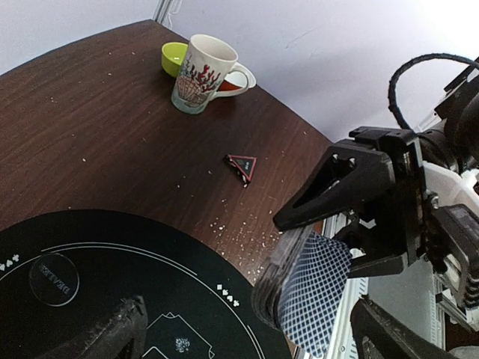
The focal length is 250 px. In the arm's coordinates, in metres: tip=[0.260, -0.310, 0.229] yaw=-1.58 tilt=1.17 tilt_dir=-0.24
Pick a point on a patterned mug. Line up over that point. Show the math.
Patterned mug: pixel (210, 59)
Where the gripper would land: (161, 336)
Offset right in the picture ≈ -0.032 m, after correcting for the viewing angle (in raw pixels, the point is right of the landing spot)
Offset up in the picture ≈ 0.379 m
Picture right, in the arm's axes = (cos(yaw), sin(yaw)) = (cos(-1.58), sin(-1.58)) = (-0.009, -1.000)
Picture up, in the arm's axes = (-sin(yaw), cos(yaw)) = (1.000, -0.009)
Move = offset right * picture right + offset up * picture up = -0.032 * (-0.009, -1.000) + 0.379 * (1.000, -0.009) = (0.379, 0.029) m
New position = tip + move = (0.260, -0.310) + (0.379, 0.029) = (0.639, -0.281) m
Length of the move = sqrt(0.379^2 + 0.029^2) = 0.380 m
Lined up to begin with (within 0.02 m)? 0.380 >= 0.02, so no
